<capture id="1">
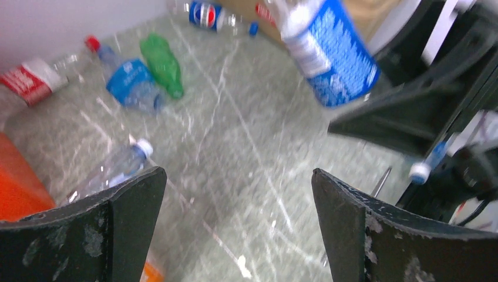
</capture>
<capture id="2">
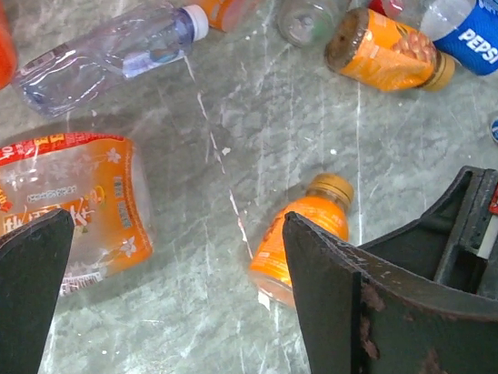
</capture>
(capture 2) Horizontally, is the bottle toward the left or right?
left
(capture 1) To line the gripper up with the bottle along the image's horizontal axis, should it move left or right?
left
